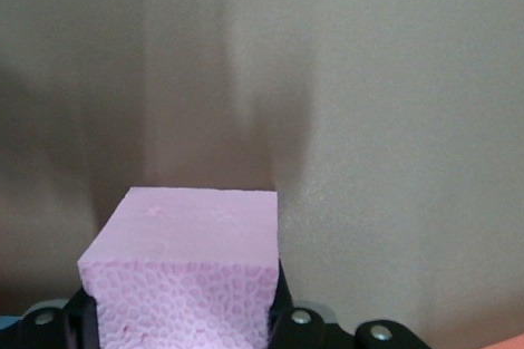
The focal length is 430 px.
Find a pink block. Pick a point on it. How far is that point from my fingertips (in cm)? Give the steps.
Where the fingertips would meet: pixel (190, 295), depth ≈ 16.4 cm
Pink block: pixel (181, 269), depth ≈ 12.2 cm
Forward = object depth − fingertip depth = 12.2 − 16.4 = -4.2 cm
Right of the fingertips ≈ 0.0 cm
Down from the fingertips ≈ -2.3 cm
Total distance = √(forward² + right² + down²) = √((-4.2)² + 0.0² + (-2.3)²) = 4.8 cm
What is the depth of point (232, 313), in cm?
12.5
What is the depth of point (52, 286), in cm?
19.0
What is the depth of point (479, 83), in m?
0.17
